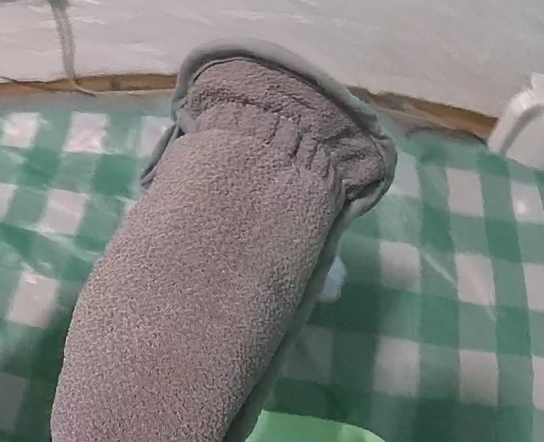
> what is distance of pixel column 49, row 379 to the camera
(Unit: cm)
23.8 centimetres
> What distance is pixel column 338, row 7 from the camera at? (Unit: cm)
78.2 centimetres
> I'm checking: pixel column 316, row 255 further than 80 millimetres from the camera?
yes
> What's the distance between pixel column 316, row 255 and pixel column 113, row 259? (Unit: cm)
5.3 centimetres
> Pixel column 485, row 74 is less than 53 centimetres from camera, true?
no
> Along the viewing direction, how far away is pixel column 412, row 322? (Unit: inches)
11.4 inches
